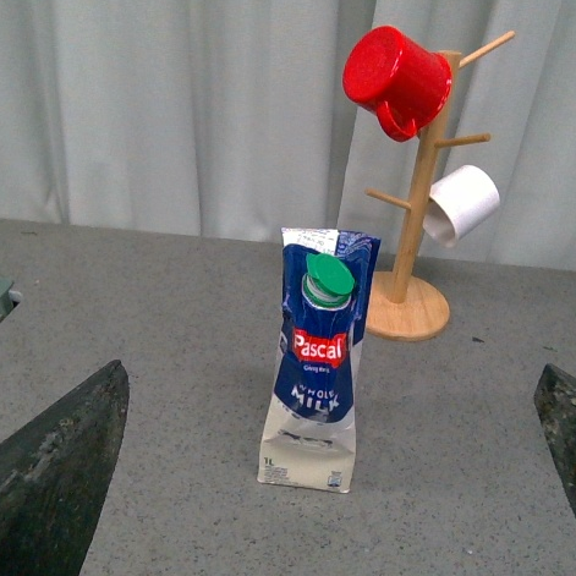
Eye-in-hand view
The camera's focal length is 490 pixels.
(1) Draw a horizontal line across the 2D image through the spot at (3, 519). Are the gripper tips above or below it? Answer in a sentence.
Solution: The gripper tips appear above the spot at (3, 519) in the 2D image.
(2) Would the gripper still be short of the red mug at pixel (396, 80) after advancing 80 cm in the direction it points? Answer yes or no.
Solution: No
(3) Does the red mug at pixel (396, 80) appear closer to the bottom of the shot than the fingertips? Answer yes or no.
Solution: No.
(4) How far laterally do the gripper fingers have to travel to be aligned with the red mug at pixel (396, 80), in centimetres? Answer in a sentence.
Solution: For the fingers to line up with the red mug at pixel (396, 80), the hand should shift 8.3 cm right.
